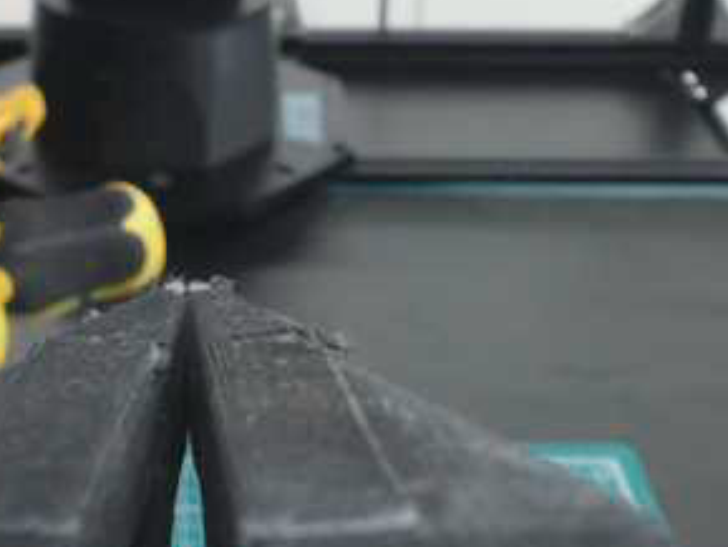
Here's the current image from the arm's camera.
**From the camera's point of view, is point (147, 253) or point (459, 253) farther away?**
point (459, 253)

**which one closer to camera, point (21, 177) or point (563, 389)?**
point (563, 389)

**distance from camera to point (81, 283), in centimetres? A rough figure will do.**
40 centimeters

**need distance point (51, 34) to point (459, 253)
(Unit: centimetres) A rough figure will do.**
23 centimeters

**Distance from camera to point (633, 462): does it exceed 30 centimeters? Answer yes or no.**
no

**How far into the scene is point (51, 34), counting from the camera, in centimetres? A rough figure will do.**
78 centimeters

